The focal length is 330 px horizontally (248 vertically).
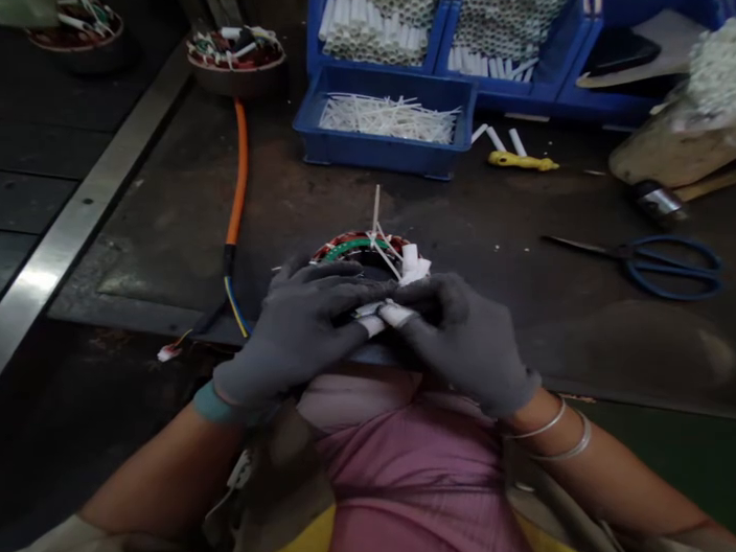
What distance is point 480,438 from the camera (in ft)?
1.158

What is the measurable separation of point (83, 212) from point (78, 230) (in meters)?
0.030

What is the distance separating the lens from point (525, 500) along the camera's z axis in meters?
0.217

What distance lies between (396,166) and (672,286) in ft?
1.206

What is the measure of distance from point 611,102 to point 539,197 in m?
0.188

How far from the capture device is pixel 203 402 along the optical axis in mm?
222

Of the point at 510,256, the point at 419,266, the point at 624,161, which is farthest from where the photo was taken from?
the point at 624,161

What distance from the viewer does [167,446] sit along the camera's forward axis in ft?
0.721

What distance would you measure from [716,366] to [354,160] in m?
0.500

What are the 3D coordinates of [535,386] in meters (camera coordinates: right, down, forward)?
(0.125, 0.110, 0.234)

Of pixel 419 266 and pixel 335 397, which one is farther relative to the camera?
pixel 335 397

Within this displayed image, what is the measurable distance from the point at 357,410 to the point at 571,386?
247 mm

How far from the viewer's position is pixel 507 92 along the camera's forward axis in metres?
0.419

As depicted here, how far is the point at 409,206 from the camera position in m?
0.408

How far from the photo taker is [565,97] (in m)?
0.421

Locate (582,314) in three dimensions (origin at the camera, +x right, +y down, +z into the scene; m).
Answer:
(0.233, 0.056, 0.348)

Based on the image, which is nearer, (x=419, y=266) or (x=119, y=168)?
(x=419, y=266)

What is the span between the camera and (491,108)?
469 millimetres

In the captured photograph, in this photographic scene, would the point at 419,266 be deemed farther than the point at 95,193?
No

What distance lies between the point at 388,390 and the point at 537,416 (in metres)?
0.217

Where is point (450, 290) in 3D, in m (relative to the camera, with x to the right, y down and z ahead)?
(0.059, 0.014, 0.235)

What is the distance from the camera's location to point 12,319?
33.8 centimetres

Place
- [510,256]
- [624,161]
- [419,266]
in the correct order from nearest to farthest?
[419,266] < [510,256] < [624,161]
